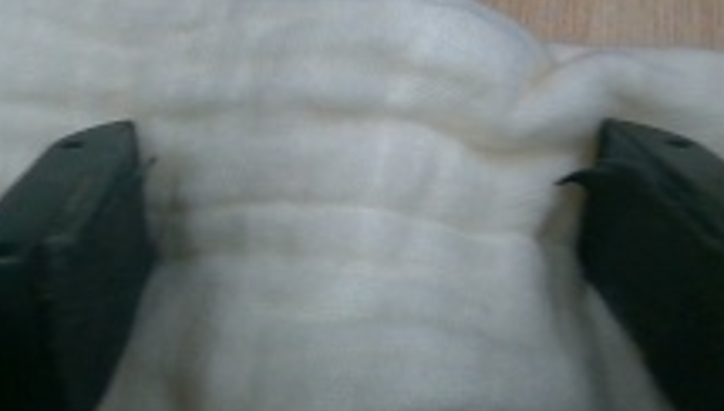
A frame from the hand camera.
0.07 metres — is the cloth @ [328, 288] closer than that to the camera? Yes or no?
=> No.
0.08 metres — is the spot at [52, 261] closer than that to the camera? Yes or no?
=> Yes.
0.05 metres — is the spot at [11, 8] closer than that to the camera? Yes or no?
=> No.
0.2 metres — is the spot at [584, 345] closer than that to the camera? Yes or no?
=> Yes.
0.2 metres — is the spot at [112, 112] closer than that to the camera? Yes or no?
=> Yes.
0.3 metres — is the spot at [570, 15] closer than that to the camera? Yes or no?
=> Yes.
